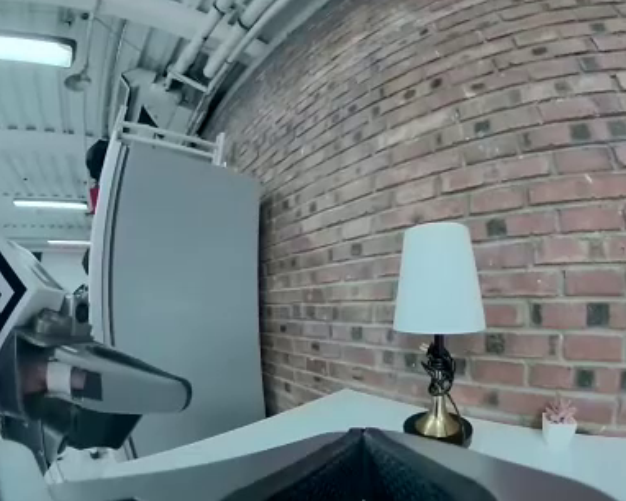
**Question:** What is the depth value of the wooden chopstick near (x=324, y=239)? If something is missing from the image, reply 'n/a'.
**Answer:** n/a

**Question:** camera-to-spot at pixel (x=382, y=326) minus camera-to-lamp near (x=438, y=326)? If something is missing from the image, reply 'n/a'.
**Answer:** 271 mm.

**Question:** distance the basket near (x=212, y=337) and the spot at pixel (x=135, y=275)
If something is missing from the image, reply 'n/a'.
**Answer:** n/a

